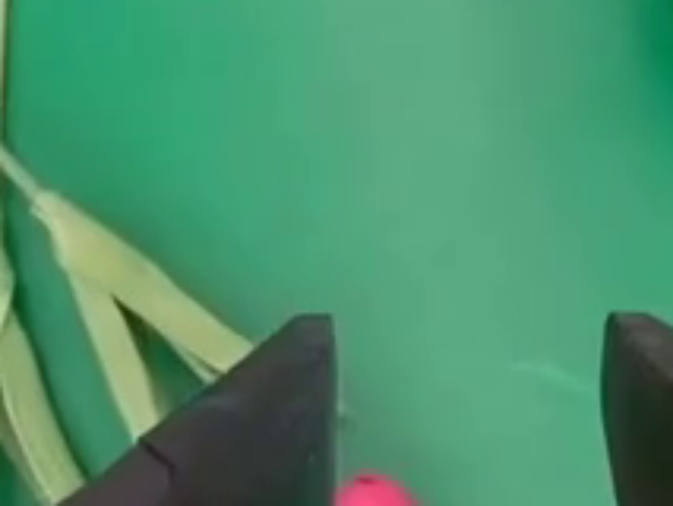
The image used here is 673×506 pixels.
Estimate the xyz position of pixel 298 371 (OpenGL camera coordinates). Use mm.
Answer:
(-3, -10, -88)

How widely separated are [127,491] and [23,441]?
8.36 inches

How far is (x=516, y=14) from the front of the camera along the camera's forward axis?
0.310 m

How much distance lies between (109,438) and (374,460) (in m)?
0.069

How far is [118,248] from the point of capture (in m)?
0.278

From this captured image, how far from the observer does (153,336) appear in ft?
0.903

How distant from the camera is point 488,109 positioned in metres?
0.299

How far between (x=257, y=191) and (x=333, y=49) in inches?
2.01

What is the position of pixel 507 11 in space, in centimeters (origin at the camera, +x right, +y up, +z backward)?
(5.2, 7.4, -31.1)

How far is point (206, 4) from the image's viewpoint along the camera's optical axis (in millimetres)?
318

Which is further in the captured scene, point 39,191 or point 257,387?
point 39,191

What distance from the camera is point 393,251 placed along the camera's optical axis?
0.938 feet

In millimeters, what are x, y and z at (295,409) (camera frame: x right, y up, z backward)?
(-3, -12, -81)

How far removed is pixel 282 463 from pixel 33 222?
0.238 metres

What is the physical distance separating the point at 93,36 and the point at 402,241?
0.117m

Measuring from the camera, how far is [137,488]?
6.9 cm

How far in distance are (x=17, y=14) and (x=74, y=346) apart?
0.111m

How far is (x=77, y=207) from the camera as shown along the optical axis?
29.7 centimetres

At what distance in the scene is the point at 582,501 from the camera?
0.259 meters

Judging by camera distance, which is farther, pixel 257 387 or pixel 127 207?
pixel 127 207
